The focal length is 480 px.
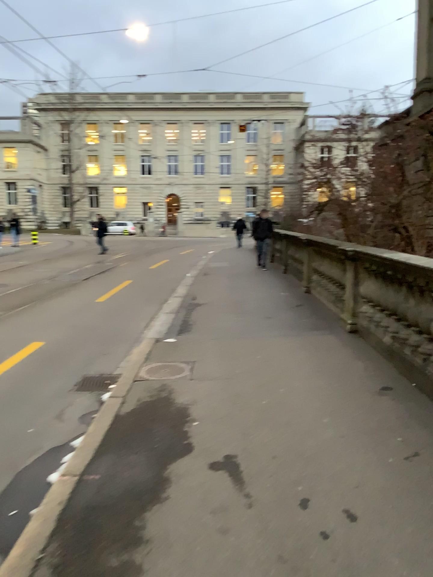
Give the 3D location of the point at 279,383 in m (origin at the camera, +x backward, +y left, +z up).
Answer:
(-4.26, -0.57, -0.90)

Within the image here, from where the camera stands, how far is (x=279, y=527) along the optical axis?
2311 millimetres

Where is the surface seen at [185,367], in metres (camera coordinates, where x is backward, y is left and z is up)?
(-4.75, 0.31, -0.85)

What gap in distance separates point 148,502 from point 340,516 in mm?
991

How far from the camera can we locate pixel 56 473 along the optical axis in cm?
295

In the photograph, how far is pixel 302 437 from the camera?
3234 mm

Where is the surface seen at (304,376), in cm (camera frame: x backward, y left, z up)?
(-441, -82, -87)

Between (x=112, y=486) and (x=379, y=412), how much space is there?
2017 millimetres

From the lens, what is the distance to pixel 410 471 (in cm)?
276

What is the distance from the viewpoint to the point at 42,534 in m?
2.32

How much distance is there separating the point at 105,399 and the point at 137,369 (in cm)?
73

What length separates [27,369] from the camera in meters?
4.92

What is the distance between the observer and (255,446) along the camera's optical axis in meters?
3.13

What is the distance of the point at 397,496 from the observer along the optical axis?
8.29 feet

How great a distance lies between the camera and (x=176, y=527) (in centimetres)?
233

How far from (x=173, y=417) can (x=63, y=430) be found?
0.84 metres
